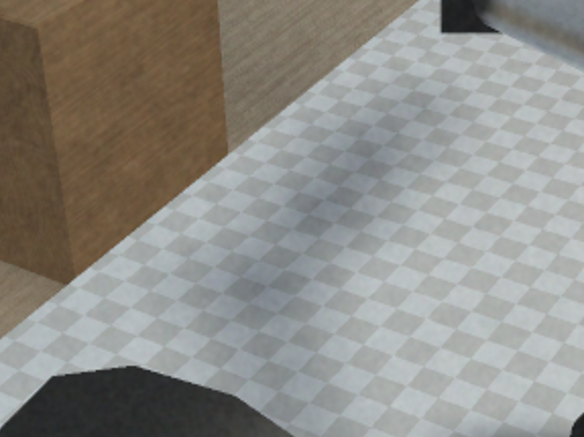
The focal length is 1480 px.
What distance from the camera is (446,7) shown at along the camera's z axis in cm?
86.7

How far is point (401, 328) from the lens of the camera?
1036mm

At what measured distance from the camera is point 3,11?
196.3 cm

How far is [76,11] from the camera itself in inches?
78.11
